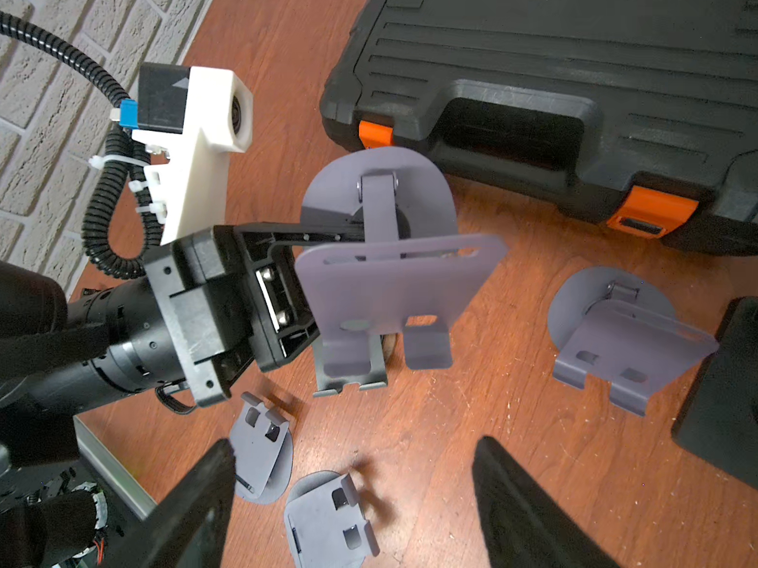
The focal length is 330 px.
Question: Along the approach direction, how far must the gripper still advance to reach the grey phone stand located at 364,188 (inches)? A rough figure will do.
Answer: Approximately 4 in.

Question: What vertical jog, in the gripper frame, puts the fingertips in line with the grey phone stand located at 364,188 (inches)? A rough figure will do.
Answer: Shift 2 in up.

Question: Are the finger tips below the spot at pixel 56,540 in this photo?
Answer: No.

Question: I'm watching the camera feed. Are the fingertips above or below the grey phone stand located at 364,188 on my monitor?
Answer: In the picture, the fingertips are below the grey phone stand located at 364,188.

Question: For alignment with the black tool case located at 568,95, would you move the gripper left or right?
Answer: Looks like right.

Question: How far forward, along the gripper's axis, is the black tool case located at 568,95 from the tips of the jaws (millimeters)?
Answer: Approx. 208 mm.

